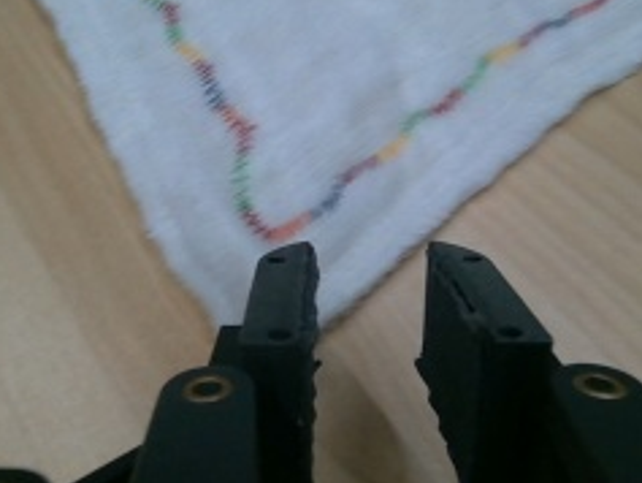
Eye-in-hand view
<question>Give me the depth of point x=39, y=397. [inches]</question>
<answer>4.8 in</answer>
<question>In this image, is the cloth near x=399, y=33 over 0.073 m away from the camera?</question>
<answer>Yes</answer>
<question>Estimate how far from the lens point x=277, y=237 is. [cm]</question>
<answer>14.4 cm</answer>
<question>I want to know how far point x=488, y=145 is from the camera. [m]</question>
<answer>0.161 m</answer>
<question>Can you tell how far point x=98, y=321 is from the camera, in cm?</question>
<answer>13.2 cm</answer>
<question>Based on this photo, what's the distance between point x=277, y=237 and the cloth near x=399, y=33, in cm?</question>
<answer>8.1 cm</answer>
